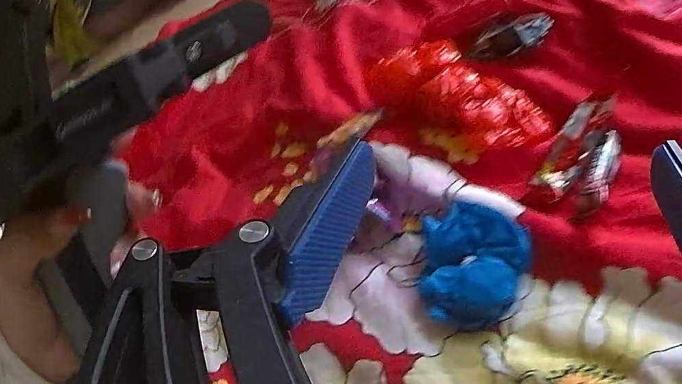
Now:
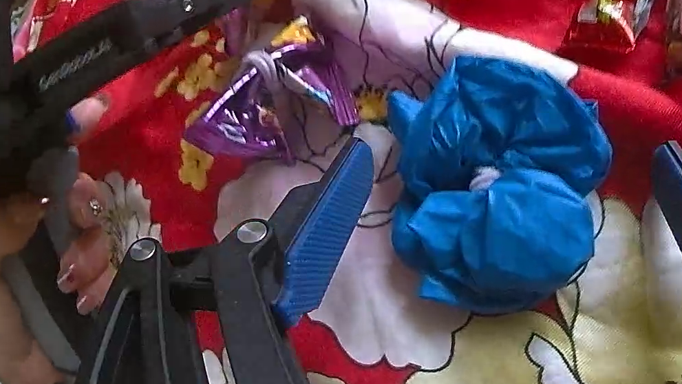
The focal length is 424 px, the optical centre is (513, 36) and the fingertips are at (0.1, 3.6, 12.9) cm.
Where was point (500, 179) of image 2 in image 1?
[474, 261]
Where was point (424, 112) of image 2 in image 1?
[440, 227]
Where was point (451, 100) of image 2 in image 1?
[454, 222]
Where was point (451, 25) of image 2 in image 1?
[460, 182]
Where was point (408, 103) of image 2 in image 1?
[432, 223]
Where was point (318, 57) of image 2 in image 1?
[381, 194]
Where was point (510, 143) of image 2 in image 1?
[482, 245]
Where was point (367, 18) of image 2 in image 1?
[411, 173]
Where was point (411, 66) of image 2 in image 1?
[436, 203]
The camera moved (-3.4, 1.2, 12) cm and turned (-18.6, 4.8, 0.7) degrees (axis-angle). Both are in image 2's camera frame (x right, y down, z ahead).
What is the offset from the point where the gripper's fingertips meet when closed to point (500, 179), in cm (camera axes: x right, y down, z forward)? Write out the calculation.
Match in image 1: (474, 261)
Lens distortion: too large to triangulate
Depth by eye: about 10.7 cm
Right of the camera: about -0.3 cm
Down from the camera: about 3.8 cm
From the fingertips = (right, down, depth) - fingertips = (-0.3, 3.8, 10.7) - (0.1, 3.6, 12.9) = (-0.4, 0.2, -2.2) cm
Would the fingertips close on that exact spot? yes
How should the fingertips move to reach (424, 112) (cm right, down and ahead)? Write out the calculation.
Match in image 1: (440, 227)
Lens distortion: too large to triangulate
Depth by eye: about 12.0 cm
Right of the camera = (x - centre x) * depth / focal length = (424 - 513) * 12.0 / 424 = -2.5 cm
Down from the camera = (y - centre y) * depth / focal length = (112 - 36) * 12.0 / 424 = 2.2 cm
From the fingertips = (right, down, depth) - fingertips = (-2.5, 2.2, 12.0) - (0.1, 3.6, 12.9) = (-2.6, -1.4, -0.9) cm
Would the fingertips close on that exact spot? maybe
